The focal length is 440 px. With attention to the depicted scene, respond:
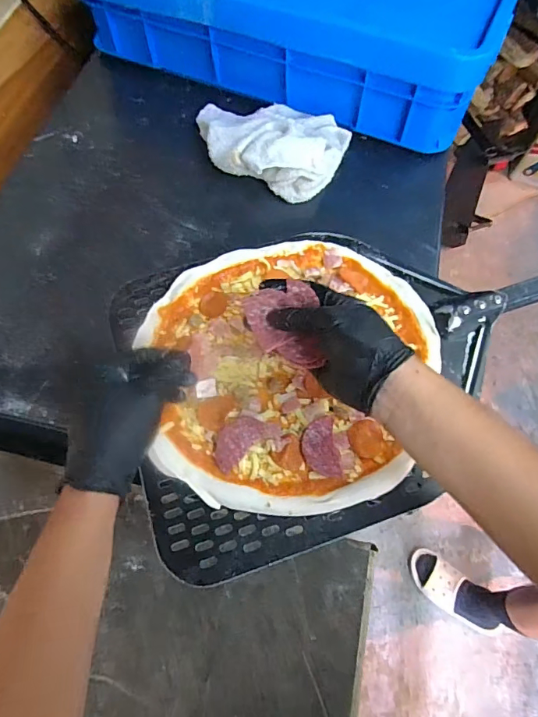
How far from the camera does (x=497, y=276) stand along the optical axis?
1879 millimetres

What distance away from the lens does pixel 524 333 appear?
5.690ft

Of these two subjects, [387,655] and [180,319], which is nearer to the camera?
[180,319]

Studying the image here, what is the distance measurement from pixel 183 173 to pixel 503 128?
5.259ft

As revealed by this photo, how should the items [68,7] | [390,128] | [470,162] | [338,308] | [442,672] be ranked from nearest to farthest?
[338,308]
[390,128]
[68,7]
[442,672]
[470,162]

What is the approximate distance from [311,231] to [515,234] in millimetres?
1677

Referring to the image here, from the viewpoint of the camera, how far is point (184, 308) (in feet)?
1.702

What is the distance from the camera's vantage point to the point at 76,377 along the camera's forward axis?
48.8 centimetres

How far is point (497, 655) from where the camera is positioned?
128.9 cm

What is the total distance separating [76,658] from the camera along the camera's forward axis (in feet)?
1.002

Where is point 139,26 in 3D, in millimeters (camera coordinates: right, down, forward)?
(-194, -496, 660)

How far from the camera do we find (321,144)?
0.606 metres

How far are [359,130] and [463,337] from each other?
34.8 cm

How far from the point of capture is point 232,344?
499 mm

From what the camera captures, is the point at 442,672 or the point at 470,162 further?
the point at 470,162

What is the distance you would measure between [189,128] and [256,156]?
0.518 feet

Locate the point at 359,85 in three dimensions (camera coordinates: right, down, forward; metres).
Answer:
(0.120, -0.362, 0.586)

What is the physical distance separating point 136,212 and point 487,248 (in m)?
1.697

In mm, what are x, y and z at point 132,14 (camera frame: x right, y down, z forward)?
(-199, -505, 648)

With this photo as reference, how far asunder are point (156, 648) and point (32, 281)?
45.3cm

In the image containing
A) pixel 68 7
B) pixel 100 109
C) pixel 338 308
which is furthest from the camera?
pixel 68 7

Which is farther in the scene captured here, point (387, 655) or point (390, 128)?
point (387, 655)

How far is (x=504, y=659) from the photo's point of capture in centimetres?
128.6
